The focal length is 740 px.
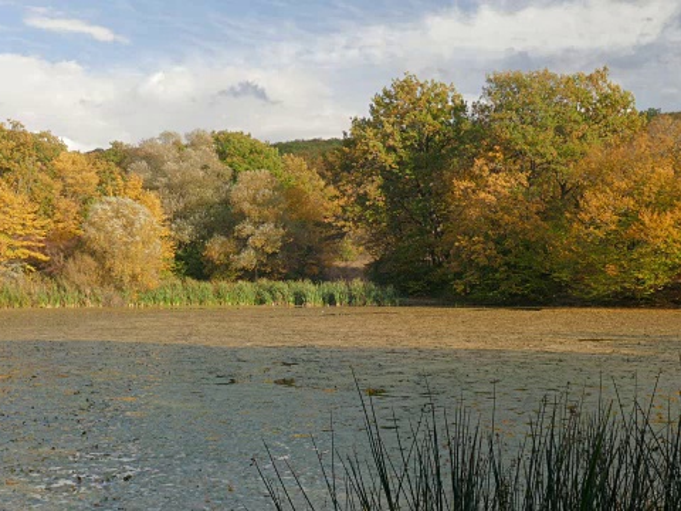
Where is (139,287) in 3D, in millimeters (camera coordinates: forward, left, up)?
(27098, 7405, -1178)

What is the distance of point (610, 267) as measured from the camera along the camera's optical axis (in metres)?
21.6

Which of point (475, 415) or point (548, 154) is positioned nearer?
point (475, 415)

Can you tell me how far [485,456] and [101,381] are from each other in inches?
242

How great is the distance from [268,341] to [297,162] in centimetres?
3332

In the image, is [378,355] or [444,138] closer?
[378,355]

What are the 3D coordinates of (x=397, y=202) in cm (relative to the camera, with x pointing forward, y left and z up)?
(3114, -241, 223)

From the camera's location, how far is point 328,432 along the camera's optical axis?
6.89 m

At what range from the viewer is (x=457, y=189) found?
2639 centimetres

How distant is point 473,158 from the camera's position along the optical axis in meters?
28.6

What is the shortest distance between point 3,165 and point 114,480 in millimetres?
38619

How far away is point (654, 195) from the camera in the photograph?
2174 centimetres

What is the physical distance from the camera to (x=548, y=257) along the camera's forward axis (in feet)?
80.2

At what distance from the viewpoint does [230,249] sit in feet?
105

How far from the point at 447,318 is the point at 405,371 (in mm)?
9654

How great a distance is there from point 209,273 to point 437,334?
1992 cm

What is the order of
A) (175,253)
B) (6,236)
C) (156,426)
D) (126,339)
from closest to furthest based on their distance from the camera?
(156,426), (126,339), (6,236), (175,253)

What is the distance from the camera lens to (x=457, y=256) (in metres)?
27.0

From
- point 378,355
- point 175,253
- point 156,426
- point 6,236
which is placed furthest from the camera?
point 175,253

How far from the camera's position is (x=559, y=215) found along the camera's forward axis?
2510cm

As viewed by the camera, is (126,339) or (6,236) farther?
(6,236)

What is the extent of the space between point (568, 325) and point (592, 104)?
45.4 ft

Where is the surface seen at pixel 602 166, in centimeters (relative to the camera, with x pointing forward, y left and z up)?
(2323, -811, 275)
